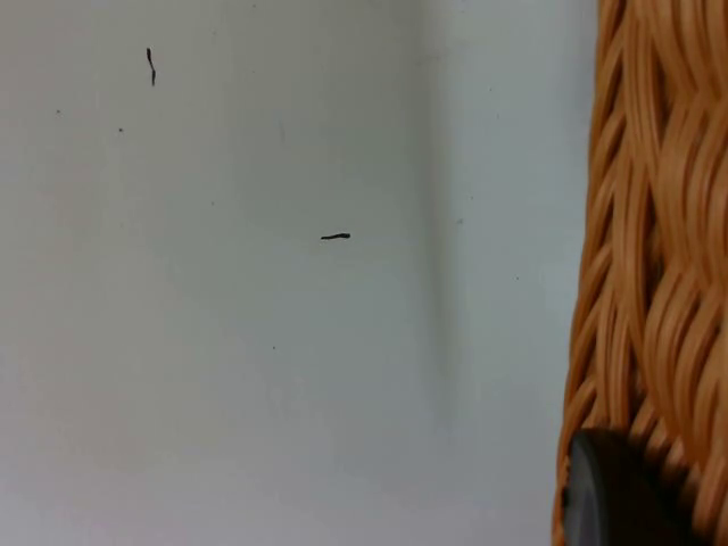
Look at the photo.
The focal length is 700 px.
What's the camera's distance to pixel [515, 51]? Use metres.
0.350 metres

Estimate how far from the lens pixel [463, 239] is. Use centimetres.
34.8 centimetres

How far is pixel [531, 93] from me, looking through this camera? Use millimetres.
358 millimetres

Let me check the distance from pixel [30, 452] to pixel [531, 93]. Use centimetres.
28.0 centimetres

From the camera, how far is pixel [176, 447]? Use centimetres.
29.1 centimetres

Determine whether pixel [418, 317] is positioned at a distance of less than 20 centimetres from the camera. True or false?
False

